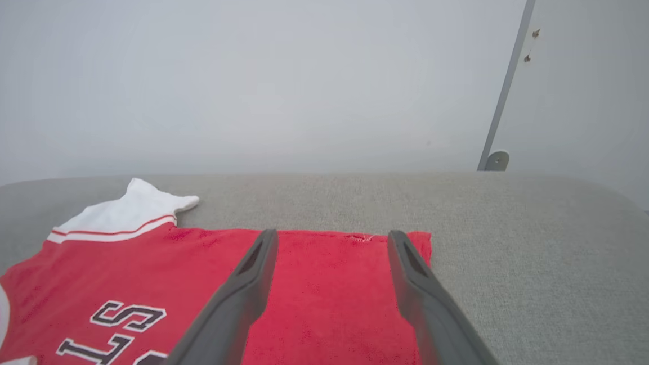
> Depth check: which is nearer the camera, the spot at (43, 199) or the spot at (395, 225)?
the spot at (395, 225)
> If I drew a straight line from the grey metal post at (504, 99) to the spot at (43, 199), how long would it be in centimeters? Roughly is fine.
about 77 centimeters
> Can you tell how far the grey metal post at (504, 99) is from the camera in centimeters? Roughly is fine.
about 46 centimeters
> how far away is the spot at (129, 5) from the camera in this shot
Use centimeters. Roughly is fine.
about 44 centimeters
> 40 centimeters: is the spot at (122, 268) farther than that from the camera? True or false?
false
